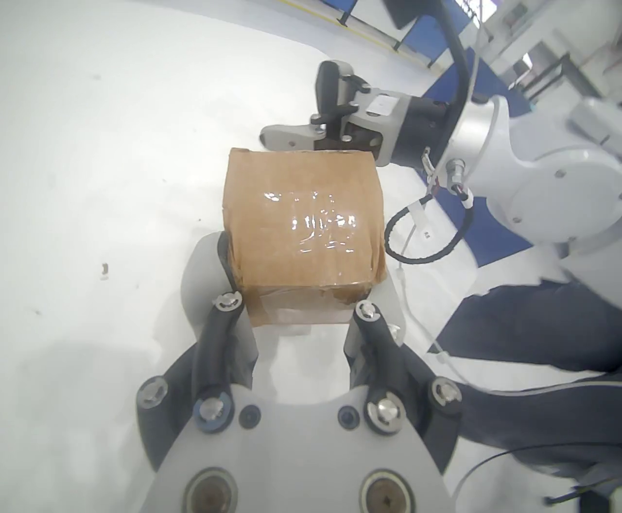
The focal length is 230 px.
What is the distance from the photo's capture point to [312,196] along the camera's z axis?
11.0 centimetres

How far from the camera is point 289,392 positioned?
0.584 feet

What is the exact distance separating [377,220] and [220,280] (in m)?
0.075

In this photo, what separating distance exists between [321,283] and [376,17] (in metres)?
4.716

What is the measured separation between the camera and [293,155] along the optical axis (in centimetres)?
11.8

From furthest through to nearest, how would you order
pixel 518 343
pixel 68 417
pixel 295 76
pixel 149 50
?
pixel 518 343 → pixel 295 76 → pixel 149 50 → pixel 68 417

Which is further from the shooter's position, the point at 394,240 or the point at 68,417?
the point at 394,240

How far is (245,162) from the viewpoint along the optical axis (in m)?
0.114

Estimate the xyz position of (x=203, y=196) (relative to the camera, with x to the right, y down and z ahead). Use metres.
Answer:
(-0.092, -0.056, 0.215)

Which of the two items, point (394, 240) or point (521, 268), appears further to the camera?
point (521, 268)

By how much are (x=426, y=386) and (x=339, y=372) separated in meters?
0.148

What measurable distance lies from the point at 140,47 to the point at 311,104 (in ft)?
0.813

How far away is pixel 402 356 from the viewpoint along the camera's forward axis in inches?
3.03

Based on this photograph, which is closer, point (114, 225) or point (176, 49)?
point (114, 225)

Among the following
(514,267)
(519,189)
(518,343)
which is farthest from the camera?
(514,267)

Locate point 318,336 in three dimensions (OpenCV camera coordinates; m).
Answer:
(0.014, 0.073, 0.210)

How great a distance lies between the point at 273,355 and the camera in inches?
7.27

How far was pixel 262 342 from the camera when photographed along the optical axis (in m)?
0.185

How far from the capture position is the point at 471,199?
16.8 cm

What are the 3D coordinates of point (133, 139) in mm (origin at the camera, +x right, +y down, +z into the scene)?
(-155, -107, 205)

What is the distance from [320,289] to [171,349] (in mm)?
120

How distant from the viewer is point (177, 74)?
268 mm

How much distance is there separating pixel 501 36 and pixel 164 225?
708.5cm
